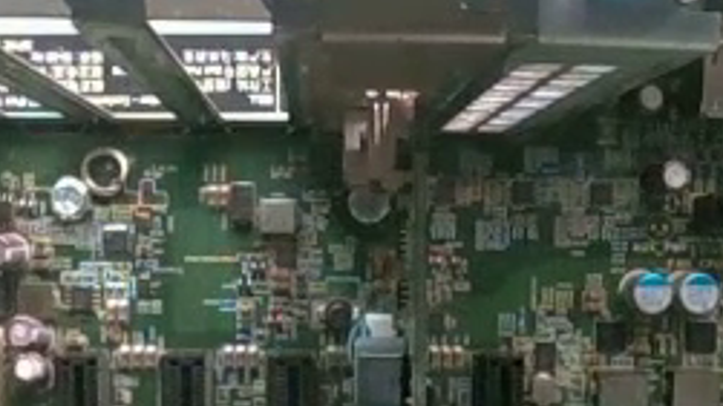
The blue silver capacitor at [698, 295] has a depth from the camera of 22 centimeters.
